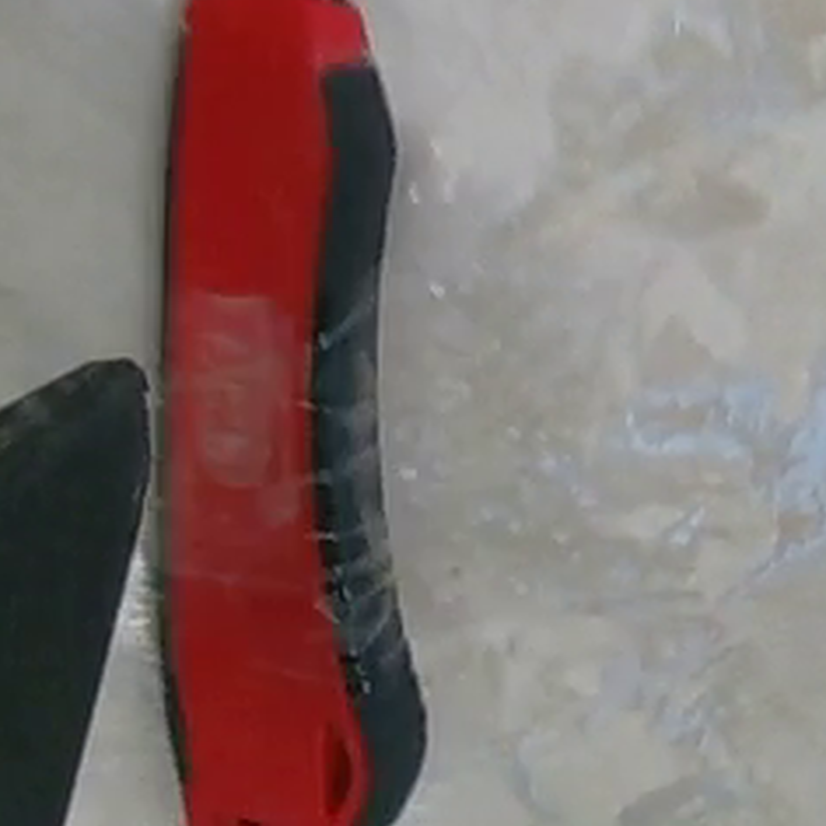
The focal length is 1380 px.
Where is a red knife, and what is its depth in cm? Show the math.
Position in the image: (285, 414)
Opposite edges: (164, 283), (384, 271)
Span in pixels = √((384 − 164)² + (283 − 271)²) = 220 px
Physical span ≈ 3.4 cm
Distance = focal length × physical span / span in pixels = 1380 × 3.4 / 220 = 21.3 cm
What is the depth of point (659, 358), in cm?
25.0
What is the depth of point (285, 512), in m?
0.211
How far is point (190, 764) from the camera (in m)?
0.218
